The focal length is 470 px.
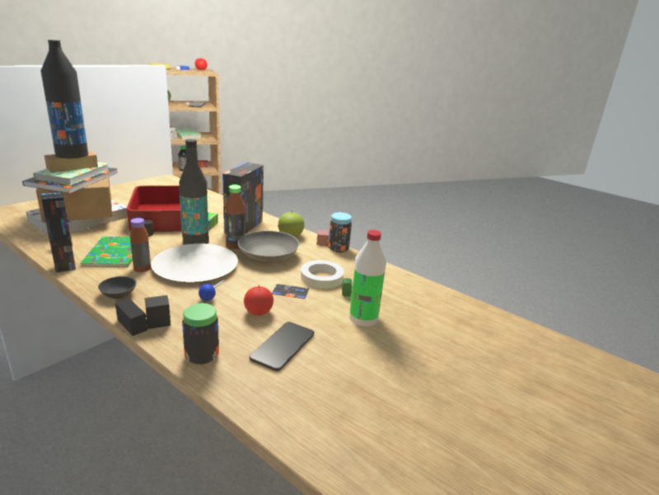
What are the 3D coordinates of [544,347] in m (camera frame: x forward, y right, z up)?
(1.030, 0.475, -0.221)

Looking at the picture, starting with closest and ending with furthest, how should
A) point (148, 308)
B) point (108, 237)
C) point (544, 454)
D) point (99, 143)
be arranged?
point (544, 454)
point (148, 308)
point (108, 237)
point (99, 143)

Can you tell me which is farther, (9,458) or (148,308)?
(9,458)

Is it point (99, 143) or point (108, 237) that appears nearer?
point (108, 237)

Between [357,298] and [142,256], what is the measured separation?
56.2 cm

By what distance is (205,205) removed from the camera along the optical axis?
1320 mm

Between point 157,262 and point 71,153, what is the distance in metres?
0.442

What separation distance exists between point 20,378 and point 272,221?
1134mm

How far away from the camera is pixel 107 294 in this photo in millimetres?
1049

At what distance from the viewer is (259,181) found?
1.484 m

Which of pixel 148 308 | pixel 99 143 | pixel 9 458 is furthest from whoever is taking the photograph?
pixel 99 143

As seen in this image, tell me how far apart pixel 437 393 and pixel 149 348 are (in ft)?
1.857

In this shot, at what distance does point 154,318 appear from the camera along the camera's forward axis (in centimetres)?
97.7

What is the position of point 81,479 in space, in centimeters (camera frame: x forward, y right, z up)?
(138.9, -73.9, -69.0)

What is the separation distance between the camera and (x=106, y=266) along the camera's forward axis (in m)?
1.207

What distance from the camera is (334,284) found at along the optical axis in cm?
119.7

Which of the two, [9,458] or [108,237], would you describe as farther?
[9,458]

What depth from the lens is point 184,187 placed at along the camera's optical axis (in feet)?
4.183

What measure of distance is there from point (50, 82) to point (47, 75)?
0.017 m

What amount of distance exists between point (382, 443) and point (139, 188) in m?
1.221

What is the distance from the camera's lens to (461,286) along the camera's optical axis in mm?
2660

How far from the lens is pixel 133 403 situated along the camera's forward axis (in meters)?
1.674

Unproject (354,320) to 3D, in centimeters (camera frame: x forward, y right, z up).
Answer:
(105.7, 5.7, -16.5)
